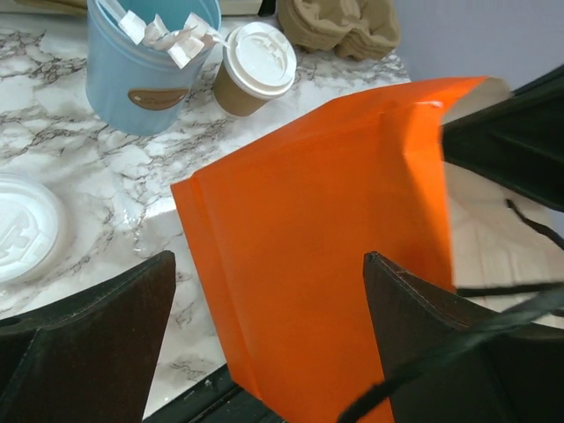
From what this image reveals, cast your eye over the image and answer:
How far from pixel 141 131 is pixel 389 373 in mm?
371

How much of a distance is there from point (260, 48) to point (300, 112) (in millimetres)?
151

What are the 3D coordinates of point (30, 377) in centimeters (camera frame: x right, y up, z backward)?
(-4.8, -3.0, -6.4)

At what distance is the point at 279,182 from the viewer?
199 millimetres

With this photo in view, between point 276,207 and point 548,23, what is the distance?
0.61 meters

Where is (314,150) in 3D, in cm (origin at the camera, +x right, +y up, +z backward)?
(1.5, 3.3, -17.2)

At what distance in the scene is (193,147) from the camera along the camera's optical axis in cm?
43.4

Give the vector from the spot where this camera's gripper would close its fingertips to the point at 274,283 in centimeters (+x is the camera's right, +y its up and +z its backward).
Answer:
(0.0, -2.7, -8.3)

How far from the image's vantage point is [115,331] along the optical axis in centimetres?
9.5

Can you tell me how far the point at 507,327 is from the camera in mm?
69

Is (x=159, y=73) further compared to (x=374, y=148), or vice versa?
(x=159, y=73)

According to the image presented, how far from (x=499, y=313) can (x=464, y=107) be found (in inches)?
5.55

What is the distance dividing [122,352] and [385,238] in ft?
0.36

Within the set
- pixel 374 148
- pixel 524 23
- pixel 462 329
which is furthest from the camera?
pixel 524 23

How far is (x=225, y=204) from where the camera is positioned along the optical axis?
253 millimetres

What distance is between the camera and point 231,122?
0.47 metres

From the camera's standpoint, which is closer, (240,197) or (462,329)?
(462,329)

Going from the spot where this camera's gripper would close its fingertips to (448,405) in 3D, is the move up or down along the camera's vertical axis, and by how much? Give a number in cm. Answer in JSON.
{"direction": "down", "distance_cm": 2.3}

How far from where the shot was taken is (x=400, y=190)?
0.14 meters

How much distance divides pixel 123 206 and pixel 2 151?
0.12 meters

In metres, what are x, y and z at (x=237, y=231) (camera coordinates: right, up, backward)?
(-0.034, -0.011, -0.251)

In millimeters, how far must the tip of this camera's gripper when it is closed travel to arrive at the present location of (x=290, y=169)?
60

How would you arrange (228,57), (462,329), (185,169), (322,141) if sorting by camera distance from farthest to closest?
(185,169) → (228,57) → (322,141) → (462,329)

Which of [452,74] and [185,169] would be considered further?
[452,74]

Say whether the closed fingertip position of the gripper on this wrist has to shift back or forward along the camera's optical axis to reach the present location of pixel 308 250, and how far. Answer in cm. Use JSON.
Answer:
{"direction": "forward", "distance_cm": 4.7}

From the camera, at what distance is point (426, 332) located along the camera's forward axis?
0.279ft

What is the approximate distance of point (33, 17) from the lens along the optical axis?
0.37 m
